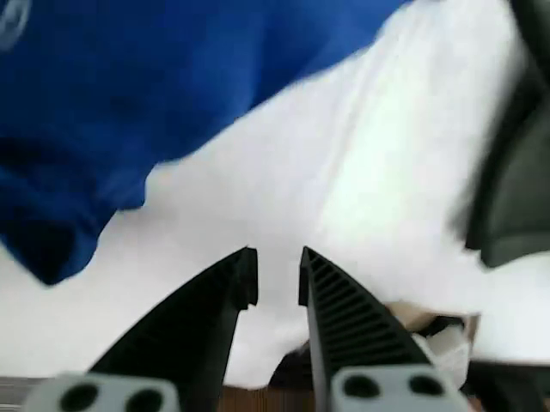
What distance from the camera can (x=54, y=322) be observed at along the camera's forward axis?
0.686 feet

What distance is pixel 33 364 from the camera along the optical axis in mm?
227

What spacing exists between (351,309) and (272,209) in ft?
0.291

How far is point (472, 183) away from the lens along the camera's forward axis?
0.191 m

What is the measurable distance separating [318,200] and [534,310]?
189mm

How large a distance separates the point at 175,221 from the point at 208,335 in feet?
0.317

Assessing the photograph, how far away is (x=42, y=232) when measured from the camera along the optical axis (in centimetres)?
11.7

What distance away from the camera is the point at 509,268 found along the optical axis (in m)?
0.233

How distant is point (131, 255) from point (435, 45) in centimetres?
16.1

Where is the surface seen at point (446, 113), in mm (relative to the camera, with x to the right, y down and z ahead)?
(73, -39, 166)

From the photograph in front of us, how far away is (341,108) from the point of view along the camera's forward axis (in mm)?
158

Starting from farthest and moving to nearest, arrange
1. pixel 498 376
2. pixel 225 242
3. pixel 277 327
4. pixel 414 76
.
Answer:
1. pixel 498 376
2. pixel 277 327
3. pixel 225 242
4. pixel 414 76

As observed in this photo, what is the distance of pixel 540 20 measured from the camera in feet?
0.478

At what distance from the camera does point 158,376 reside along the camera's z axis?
0.262 ft

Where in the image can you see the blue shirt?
(129, 86)

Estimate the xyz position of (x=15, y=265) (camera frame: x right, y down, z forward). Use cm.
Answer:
(-12.3, 2.9, 18.4)

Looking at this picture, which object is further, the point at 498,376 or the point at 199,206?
the point at 498,376

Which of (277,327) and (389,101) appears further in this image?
(277,327)
